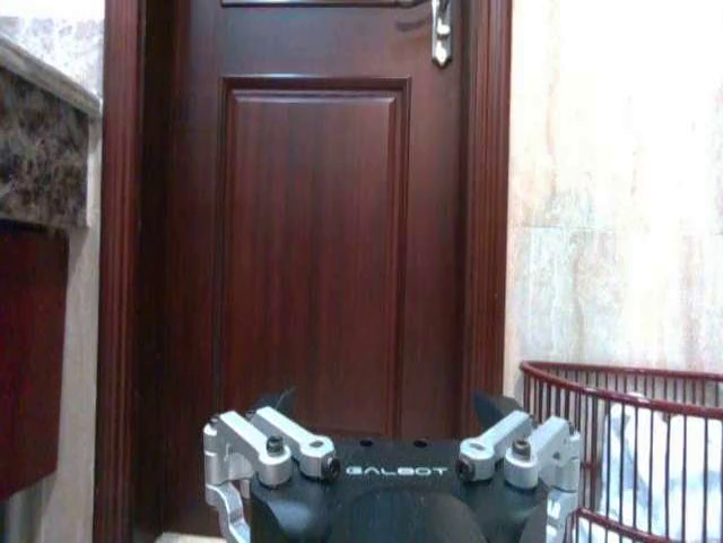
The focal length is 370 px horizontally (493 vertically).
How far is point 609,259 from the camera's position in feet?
2.267

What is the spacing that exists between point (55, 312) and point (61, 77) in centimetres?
33.8

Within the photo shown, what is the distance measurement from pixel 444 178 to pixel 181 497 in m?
0.819

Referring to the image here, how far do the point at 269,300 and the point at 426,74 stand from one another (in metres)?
0.521

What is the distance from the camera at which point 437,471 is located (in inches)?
5.09

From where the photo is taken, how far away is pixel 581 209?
69.6cm

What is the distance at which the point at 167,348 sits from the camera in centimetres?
84.3

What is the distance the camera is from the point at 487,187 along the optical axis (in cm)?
69.0

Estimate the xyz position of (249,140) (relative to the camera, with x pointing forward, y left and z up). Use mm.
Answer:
(842, 265, 233)

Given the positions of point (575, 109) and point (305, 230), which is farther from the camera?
point (305, 230)

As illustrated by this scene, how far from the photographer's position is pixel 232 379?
33.38 inches

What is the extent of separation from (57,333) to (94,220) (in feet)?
0.605

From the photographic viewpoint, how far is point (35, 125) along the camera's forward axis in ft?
2.059

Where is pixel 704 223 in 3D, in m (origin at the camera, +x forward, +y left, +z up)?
(0.680, -0.635, 0.074)

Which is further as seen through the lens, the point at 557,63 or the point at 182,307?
the point at 182,307

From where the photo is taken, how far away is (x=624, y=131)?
0.692 meters
